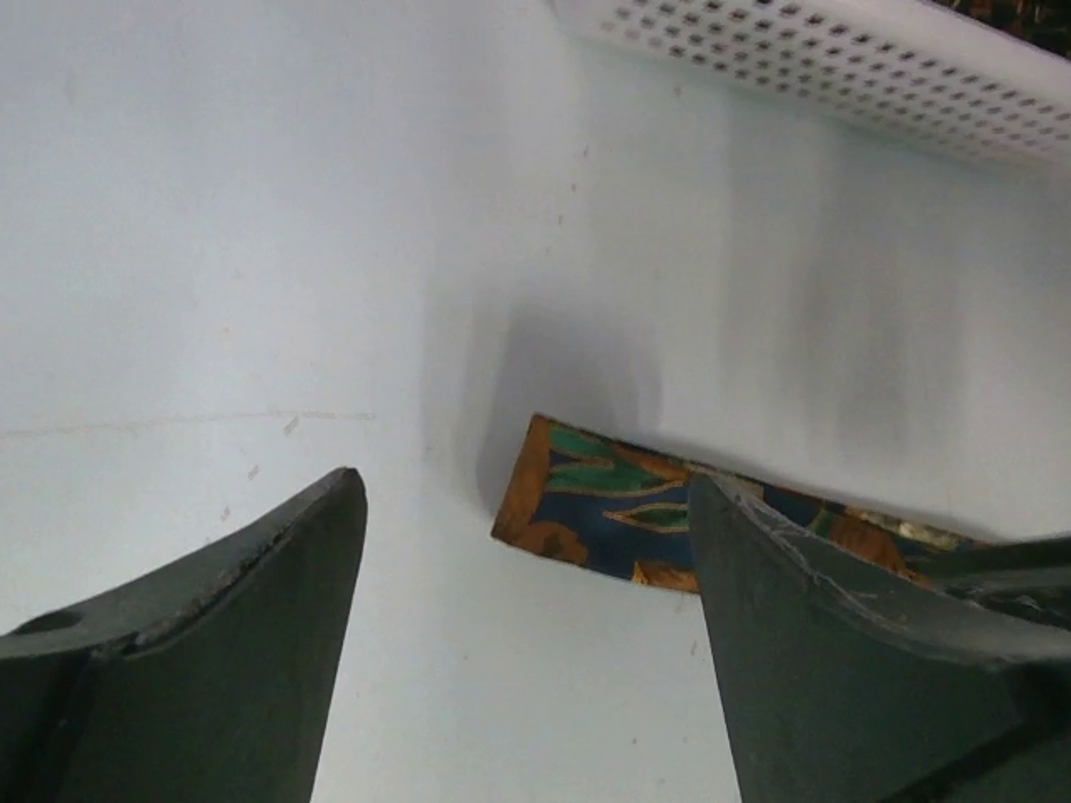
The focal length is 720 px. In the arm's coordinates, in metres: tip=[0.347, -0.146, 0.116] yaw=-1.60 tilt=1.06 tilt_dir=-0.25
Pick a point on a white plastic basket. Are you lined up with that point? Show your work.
White plastic basket: pixel (894, 62)
Going straight down, the gripper lands at: (407, 495)
Offset right in the picture ≈ 0.159 m
Offset up in the picture ≈ 0.156 m
Picture right, in the arm's axes = (cos(yaw), sin(yaw)) = (cos(-1.60), sin(-1.60)) = (-0.029, -1.000)
Picture up, in the arm's axes = (-sin(yaw), cos(yaw)) = (1.000, -0.029)
Move = offset right * picture right + offset up * picture up = 0.159 * (-0.029, -1.000) + 0.156 * (1.000, -0.029) = (0.151, -0.164) m
Goal = tip + move = (0.347, -0.146) + (0.151, -0.164) = (0.498, -0.310) m
Distance to move = sqrt(0.151^2 + (-0.164)^2) = 0.223 m
Lined up (within 0.02 m)? 0.223 >= 0.02, so no
